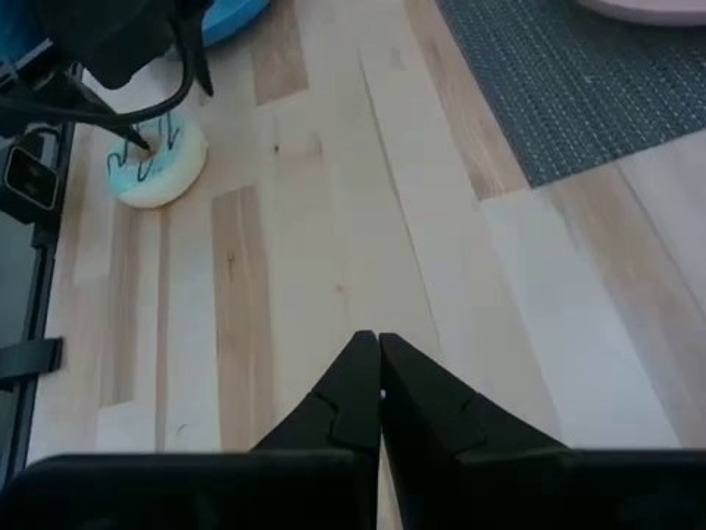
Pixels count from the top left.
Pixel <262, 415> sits 26.8 centimetres from the camera.
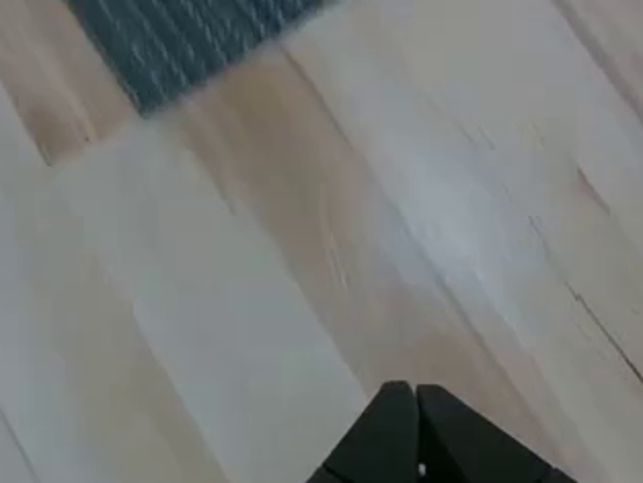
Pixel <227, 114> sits 20.4 centimetres from the camera.
